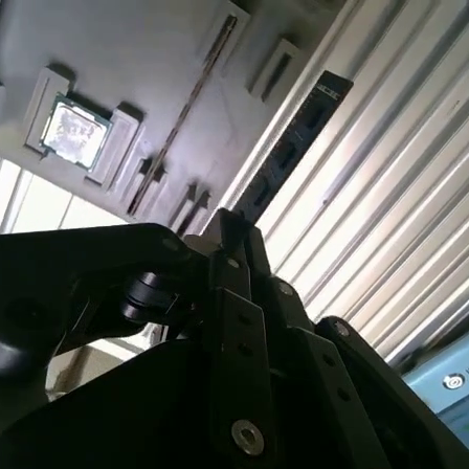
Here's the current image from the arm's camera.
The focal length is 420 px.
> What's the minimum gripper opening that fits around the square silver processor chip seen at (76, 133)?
~3.6 centimeters
